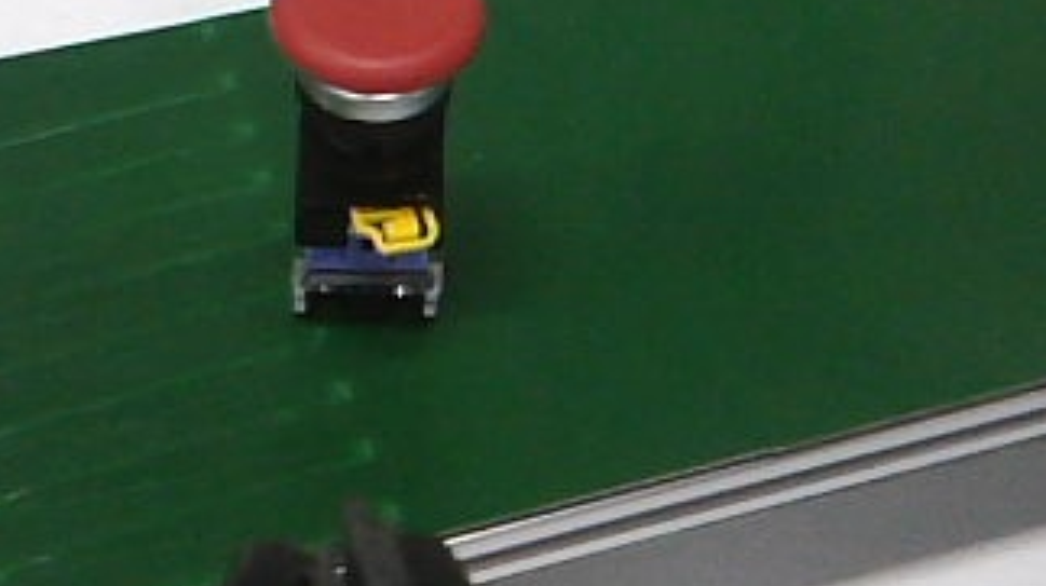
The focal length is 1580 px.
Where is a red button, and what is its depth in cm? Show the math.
Pixel: (377, 14)
Opposite edges: (273, 14), (484, 14)
Span in pixels = 484 − 273 = 211 px
Physical span ≈ 3.5 cm
Depth = focal length × physical span ÷ span in pixels = 1580 × 3.5 ÷ 211 = 26.2 cm
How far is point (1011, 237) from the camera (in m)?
0.34
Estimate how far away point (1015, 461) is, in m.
0.39
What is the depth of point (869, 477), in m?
0.33
